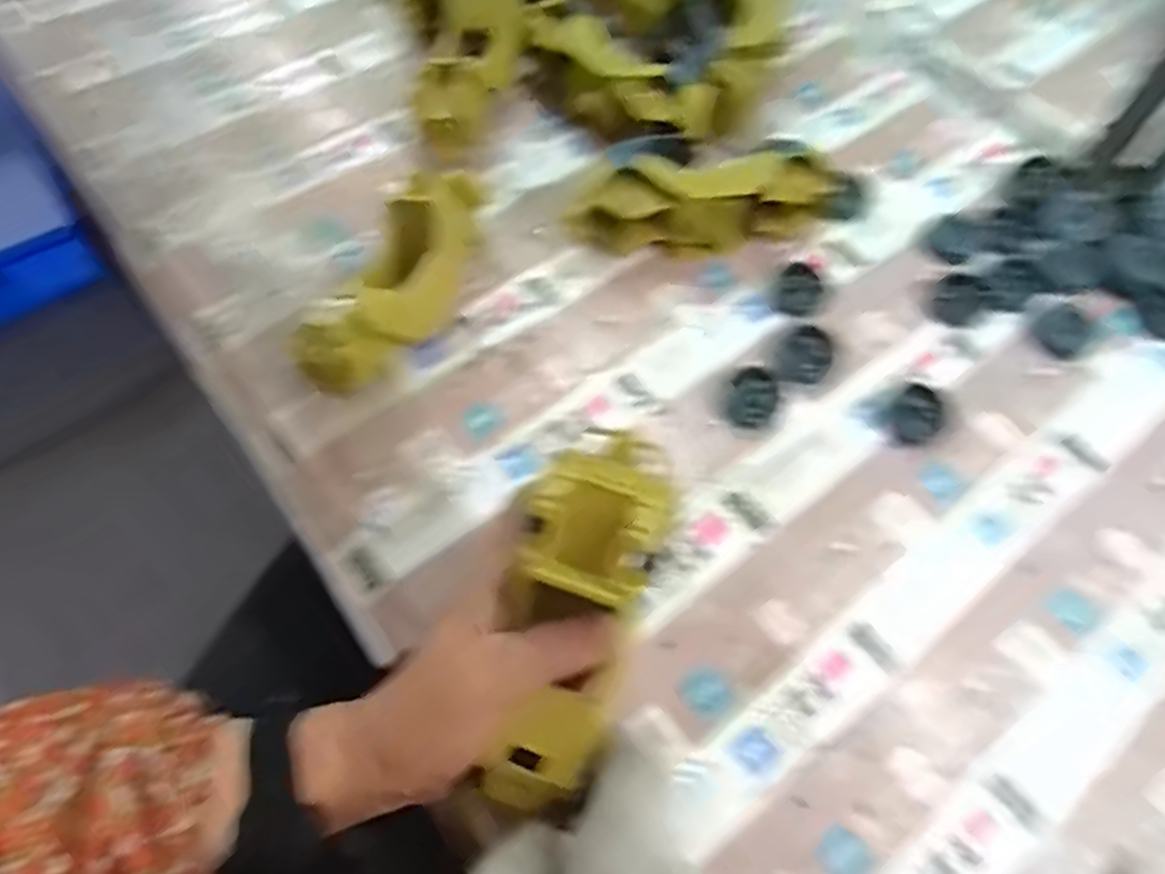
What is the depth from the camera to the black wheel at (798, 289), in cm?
50.7
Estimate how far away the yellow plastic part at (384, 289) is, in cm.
47.5
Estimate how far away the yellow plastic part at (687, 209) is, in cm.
51.1
